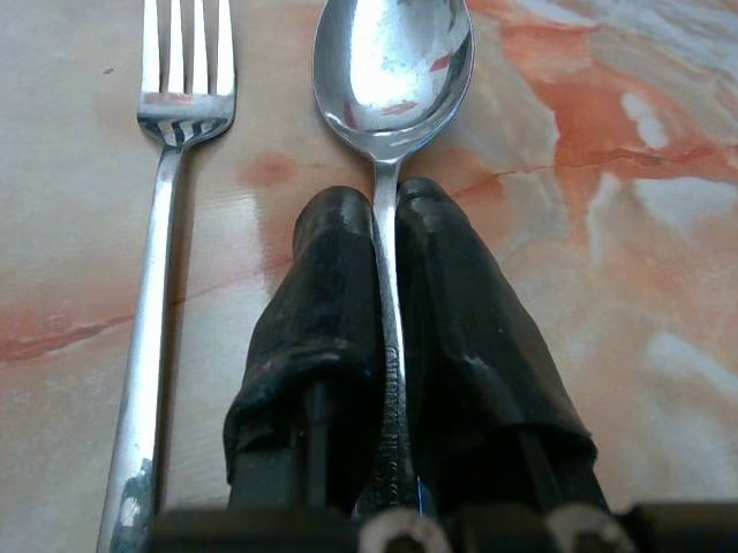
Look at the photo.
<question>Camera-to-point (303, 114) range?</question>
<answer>12.1 centimeters</answer>
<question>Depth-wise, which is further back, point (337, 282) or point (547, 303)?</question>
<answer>point (547, 303)</answer>
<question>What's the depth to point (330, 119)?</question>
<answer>12.0 centimeters</answer>
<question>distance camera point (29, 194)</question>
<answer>10.0 centimeters</answer>
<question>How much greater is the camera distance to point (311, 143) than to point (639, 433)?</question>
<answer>2.6 centimeters</answer>
